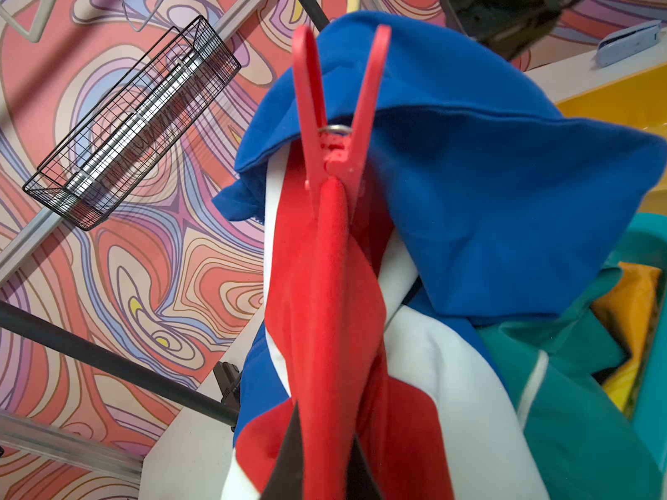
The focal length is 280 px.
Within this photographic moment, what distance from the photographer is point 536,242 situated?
15.2 centimetres

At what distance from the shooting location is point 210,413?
41.7 cm

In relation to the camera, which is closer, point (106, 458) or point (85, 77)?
point (85, 77)

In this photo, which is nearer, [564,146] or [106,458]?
[564,146]

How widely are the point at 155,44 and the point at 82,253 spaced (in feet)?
1.444

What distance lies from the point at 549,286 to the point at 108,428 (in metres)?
0.895

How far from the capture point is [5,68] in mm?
464

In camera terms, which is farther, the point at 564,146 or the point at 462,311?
the point at 462,311

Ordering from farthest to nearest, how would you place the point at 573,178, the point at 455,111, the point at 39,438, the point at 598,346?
the point at 39,438, the point at 598,346, the point at 573,178, the point at 455,111

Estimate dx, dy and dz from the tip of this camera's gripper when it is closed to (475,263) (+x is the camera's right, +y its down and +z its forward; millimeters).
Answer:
(81, -43, 59)

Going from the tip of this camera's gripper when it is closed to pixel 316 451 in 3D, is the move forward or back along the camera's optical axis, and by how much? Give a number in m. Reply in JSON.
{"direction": "back", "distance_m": 0.034}

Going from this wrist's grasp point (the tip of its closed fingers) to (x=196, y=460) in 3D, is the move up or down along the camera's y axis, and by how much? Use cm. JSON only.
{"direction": "down", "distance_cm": 32.2}

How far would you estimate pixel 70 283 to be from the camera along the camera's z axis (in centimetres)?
56.2

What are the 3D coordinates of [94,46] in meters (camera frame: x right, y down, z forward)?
(-0.468, -0.374, 0.514)

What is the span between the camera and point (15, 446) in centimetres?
53.0

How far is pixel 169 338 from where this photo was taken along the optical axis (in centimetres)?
66.9

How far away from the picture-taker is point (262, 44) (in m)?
0.648

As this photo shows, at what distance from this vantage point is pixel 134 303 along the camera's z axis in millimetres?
624

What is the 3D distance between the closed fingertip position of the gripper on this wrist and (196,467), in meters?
0.577

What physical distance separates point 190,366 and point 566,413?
2.526ft

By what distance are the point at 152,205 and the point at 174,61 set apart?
0.961 feet

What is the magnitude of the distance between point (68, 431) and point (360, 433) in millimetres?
852

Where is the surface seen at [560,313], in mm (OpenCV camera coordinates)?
(122, 32, 159)

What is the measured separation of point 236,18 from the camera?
59.0cm

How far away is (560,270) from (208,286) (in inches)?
27.44

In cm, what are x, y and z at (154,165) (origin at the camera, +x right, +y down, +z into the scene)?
(-39.9, -17.7, 59.6)

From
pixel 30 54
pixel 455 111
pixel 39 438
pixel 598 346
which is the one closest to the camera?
pixel 455 111
